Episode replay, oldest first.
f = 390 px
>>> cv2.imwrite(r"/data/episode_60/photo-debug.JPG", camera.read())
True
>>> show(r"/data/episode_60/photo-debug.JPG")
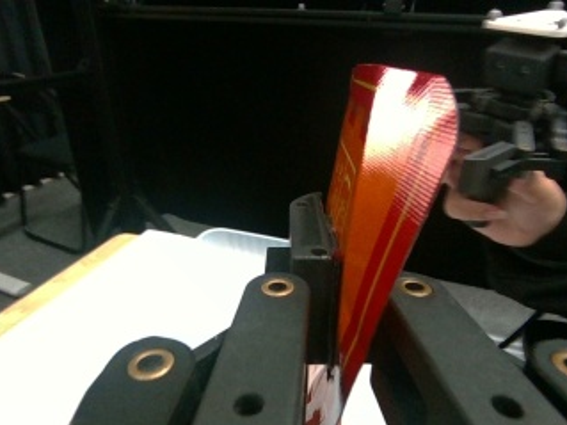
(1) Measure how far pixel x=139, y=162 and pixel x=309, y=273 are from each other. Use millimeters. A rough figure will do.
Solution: 1658 mm.
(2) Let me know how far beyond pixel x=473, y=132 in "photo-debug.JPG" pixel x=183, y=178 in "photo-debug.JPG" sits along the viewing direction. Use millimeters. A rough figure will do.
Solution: 1273 mm.
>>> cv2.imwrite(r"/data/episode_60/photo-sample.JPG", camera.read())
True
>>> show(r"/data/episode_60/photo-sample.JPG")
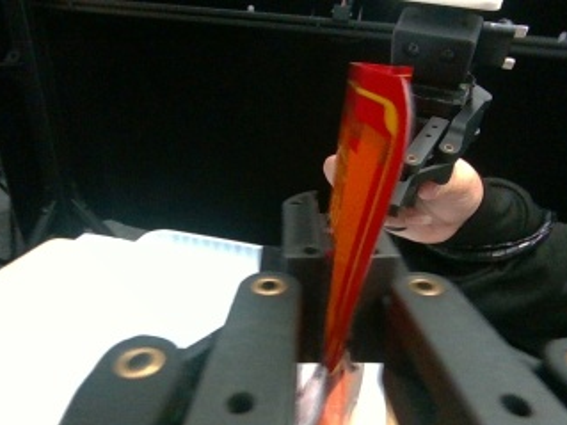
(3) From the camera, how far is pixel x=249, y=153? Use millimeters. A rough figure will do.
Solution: 1288 mm.
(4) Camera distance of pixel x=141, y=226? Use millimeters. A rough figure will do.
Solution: 1572 mm.
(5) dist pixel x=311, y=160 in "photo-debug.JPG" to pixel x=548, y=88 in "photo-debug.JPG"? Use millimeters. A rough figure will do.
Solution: 1048 mm.
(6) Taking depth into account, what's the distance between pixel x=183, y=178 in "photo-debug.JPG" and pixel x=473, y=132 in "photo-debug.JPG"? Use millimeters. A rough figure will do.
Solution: 1388 mm.
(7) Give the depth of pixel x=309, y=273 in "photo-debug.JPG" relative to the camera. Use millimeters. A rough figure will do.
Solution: 81 mm.
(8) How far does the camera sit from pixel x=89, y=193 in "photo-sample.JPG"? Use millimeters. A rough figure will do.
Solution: 1546 mm.
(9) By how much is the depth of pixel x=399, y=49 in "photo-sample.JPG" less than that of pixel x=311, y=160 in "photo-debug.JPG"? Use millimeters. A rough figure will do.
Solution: 1094 mm.
